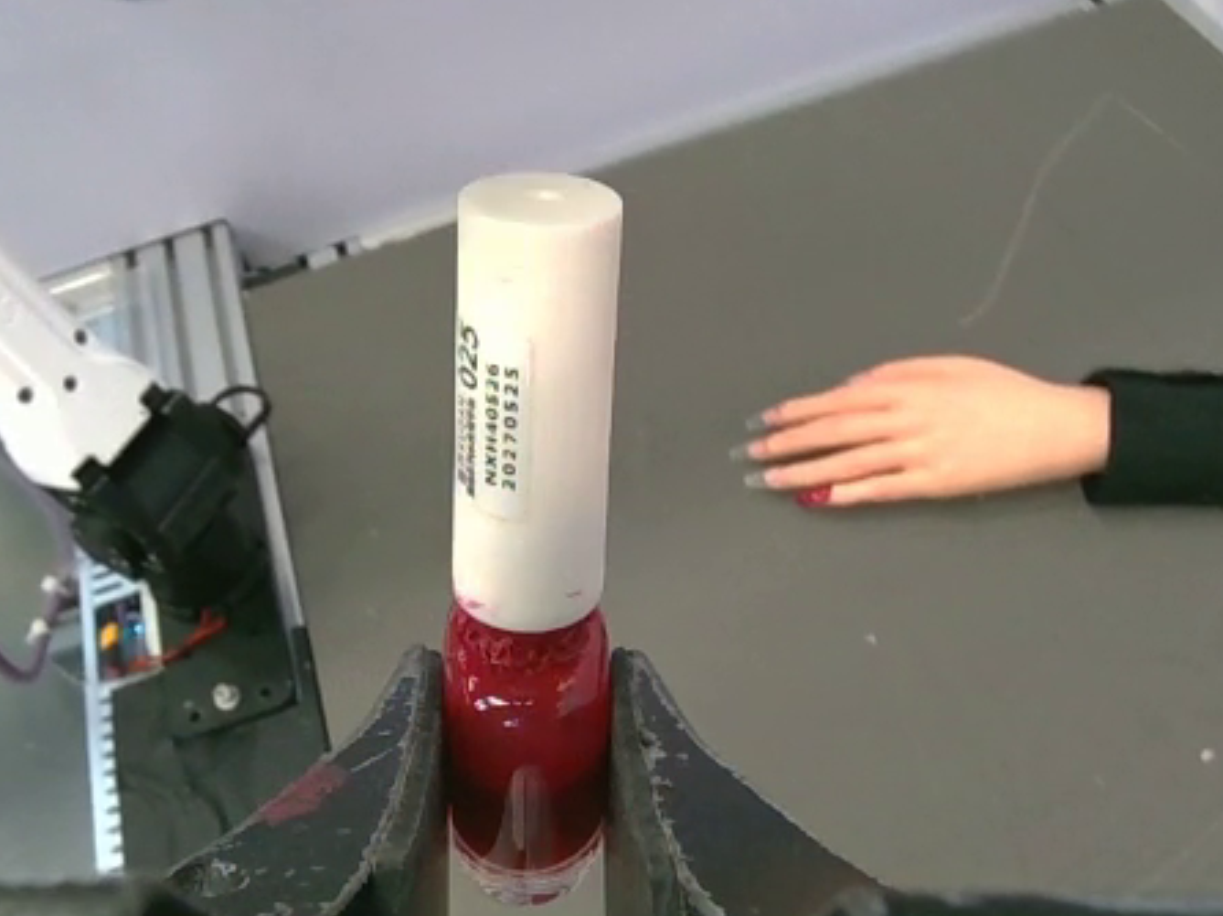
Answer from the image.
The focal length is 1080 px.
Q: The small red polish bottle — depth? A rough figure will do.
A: Depth: 9 cm.
